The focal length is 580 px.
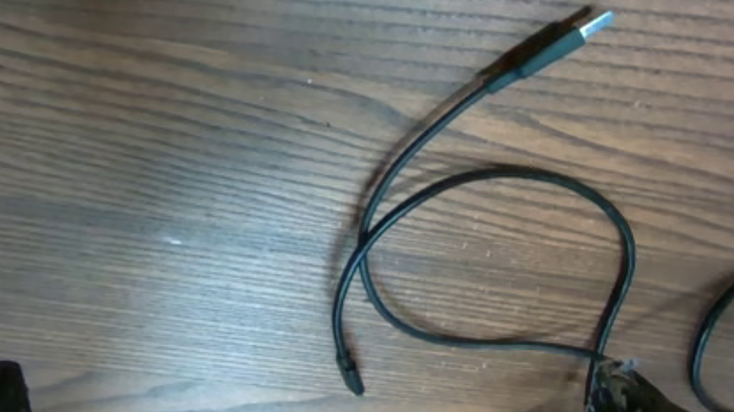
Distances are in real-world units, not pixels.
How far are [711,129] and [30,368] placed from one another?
324 mm

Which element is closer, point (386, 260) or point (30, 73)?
point (30, 73)

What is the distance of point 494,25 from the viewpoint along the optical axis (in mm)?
219

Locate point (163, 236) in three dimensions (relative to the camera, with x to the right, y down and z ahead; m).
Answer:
(-0.086, 0.013, 0.237)

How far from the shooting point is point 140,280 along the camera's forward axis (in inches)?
9.66

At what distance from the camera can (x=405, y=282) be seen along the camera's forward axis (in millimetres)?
270

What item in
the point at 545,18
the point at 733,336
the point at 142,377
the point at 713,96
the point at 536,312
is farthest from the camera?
the point at 733,336

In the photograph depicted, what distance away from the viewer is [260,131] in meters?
0.222

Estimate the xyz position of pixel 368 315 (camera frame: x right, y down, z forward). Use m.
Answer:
(0.000, 0.052, 0.277)

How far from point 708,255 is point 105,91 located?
28.3 centimetres

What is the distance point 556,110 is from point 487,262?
75 millimetres

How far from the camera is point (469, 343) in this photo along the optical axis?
29.2 cm

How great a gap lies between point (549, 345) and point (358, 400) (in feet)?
0.333

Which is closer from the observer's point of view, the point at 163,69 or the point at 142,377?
the point at 163,69

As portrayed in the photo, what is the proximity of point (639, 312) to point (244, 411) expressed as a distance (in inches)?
8.13

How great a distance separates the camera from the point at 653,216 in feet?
0.902

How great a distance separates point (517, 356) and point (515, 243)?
7.0 centimetres

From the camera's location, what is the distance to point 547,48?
0.220 meters

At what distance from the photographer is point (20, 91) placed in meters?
0.199

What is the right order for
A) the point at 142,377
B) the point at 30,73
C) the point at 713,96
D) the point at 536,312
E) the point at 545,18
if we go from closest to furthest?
1. the point at 30,73
2. the point at 545,18
3. the point at 713,96
4. the point at 142,377
5. the point at 536,312

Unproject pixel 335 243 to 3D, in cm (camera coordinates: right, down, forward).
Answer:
(-1.5, 1.6, 25.3)

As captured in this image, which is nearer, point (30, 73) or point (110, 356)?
point (30, 73)

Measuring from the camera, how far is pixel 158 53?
202 mm
